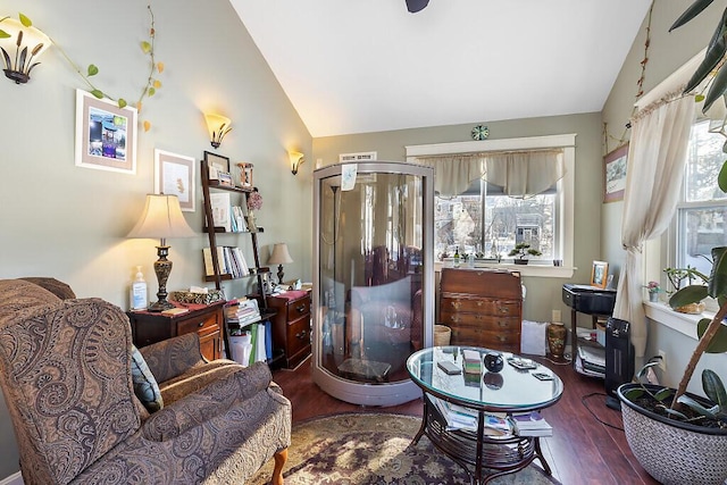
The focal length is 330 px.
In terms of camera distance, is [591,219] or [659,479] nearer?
[659,479]

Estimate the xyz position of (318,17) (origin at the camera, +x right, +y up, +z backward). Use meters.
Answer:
(-0.42, 2.09, -3.04)

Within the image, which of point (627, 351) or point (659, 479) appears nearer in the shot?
point (659, 479)

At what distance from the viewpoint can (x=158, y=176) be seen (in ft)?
7.80

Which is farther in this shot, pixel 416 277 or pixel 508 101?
pixel 508 101

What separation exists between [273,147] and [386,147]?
4.75ft

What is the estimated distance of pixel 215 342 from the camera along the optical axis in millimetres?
2330

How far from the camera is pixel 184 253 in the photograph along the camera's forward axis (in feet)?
8.50

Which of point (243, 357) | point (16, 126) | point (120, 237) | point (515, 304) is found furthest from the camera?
point (515, 304)

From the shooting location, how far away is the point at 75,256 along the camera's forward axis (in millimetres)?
1892

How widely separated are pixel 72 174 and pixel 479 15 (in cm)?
322

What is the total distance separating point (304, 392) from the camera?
2.59 m

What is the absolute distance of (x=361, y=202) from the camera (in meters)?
2.55

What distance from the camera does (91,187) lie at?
1960 mm

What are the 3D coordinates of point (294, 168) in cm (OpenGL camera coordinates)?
(-84, 90, -402)

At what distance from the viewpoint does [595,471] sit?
175 cm

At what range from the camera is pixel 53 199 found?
179 centimetres

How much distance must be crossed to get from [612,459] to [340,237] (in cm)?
218

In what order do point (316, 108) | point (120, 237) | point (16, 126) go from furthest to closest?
point (316, 108), point (120, 237), point (16, 126)

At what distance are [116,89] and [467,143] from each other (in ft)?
11.0

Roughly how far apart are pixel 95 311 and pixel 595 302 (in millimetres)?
3396

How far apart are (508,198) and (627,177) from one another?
1363 millimetres

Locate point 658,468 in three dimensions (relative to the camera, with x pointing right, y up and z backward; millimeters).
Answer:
(1445, -1108, -1609)
